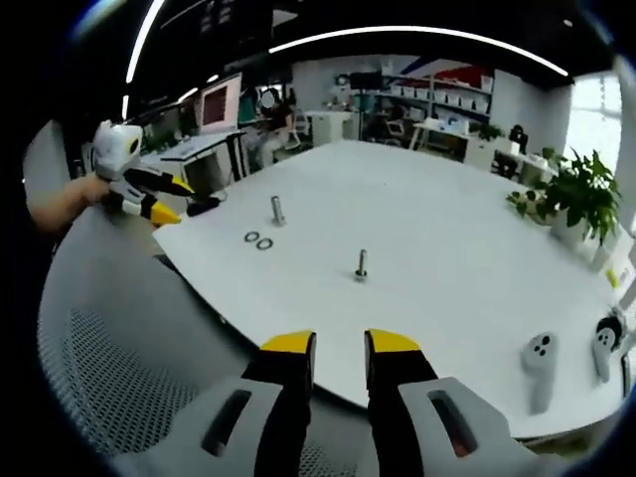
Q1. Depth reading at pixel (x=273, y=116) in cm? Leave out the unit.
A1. 203.9

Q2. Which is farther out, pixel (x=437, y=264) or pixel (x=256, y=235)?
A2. pixel (x=256, y=235)

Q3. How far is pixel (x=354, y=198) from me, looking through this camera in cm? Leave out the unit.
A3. 57.8

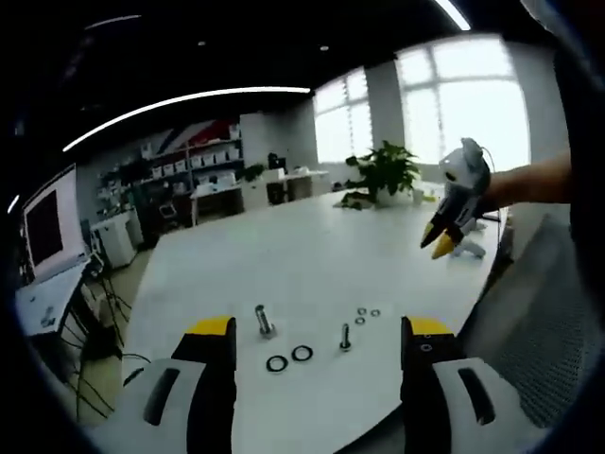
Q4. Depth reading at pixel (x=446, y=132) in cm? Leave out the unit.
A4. 188.8

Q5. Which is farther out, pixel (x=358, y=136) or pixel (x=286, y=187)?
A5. pixel (x=286, y=187)

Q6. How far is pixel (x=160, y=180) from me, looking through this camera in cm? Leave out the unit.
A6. 382.1

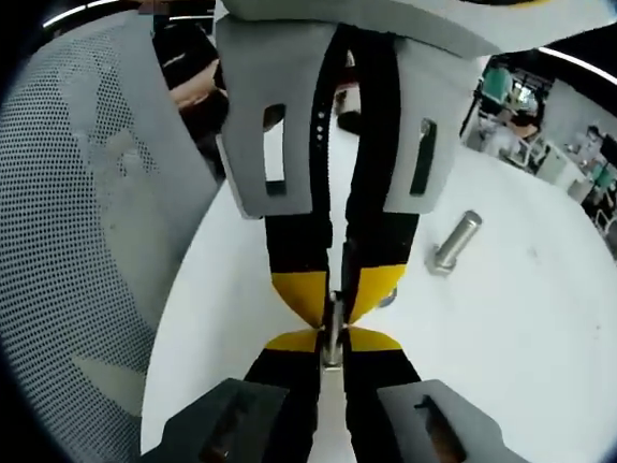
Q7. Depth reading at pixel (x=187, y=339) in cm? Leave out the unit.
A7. 13.4

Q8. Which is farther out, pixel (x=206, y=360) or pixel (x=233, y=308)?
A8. pixel (x=233, y=308)

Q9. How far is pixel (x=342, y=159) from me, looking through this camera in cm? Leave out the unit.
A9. 30.8

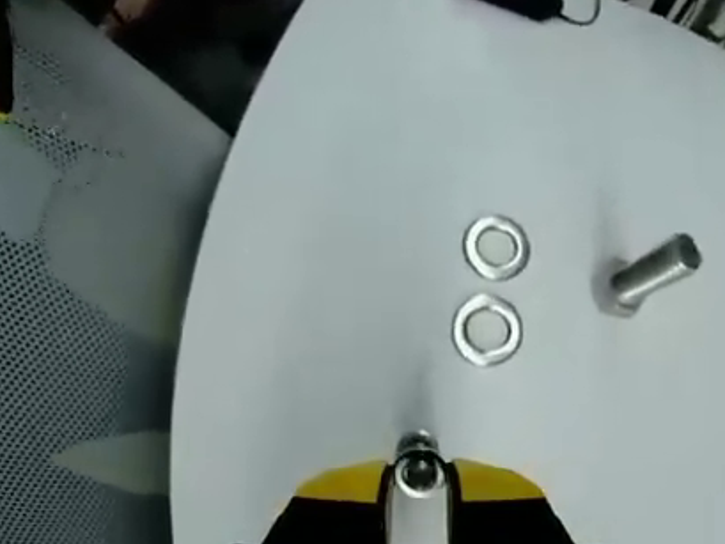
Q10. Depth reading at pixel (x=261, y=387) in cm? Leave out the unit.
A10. 18.3

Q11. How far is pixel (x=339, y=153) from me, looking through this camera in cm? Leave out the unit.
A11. 22.1

